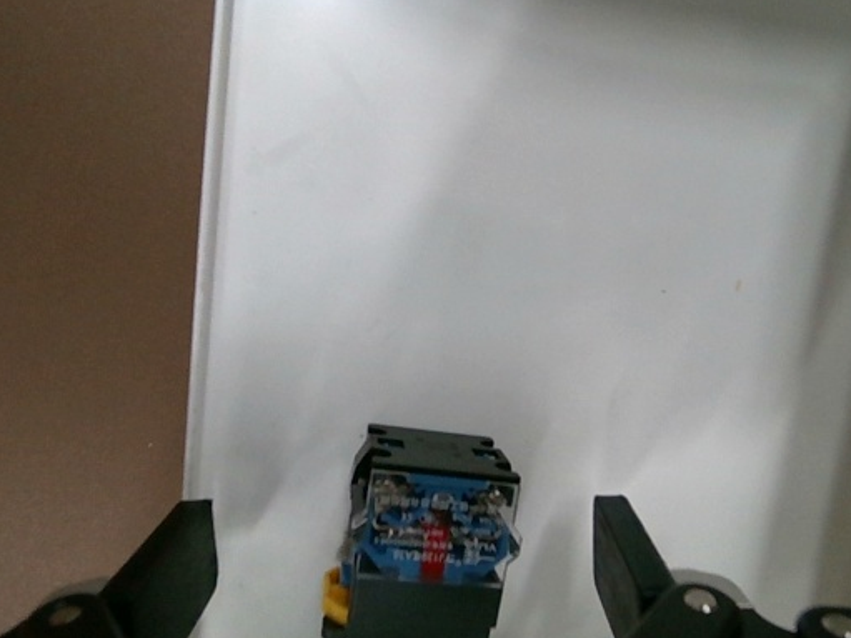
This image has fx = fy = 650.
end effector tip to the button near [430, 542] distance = 27 millimeters.
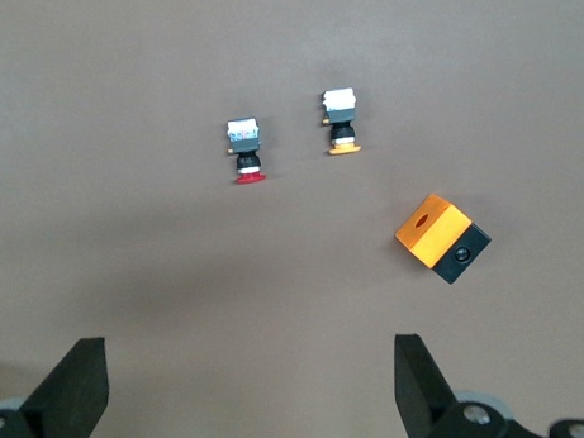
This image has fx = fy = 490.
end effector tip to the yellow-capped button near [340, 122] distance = 445 millimeters.
